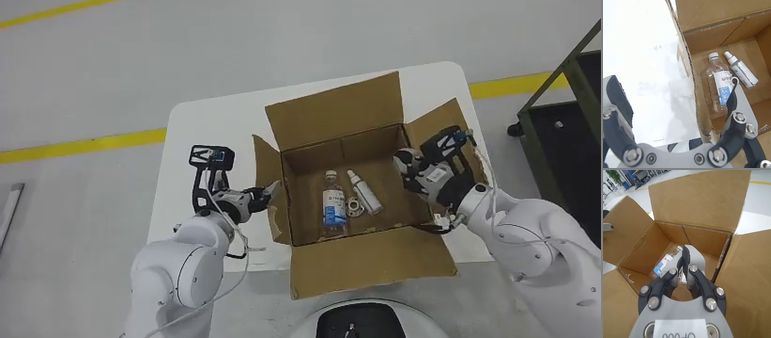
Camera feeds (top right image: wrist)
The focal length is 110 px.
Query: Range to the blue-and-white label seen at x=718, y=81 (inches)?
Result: 12.5 in
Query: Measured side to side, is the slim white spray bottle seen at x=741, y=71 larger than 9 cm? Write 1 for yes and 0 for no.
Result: 0
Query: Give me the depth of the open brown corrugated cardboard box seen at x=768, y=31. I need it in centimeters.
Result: 34.1 cm
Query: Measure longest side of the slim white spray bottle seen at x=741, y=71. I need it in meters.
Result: 0.139 m
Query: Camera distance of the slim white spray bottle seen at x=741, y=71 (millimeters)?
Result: 347 mm
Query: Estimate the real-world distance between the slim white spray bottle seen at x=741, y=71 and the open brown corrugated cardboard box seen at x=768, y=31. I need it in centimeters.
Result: 15.5 cm
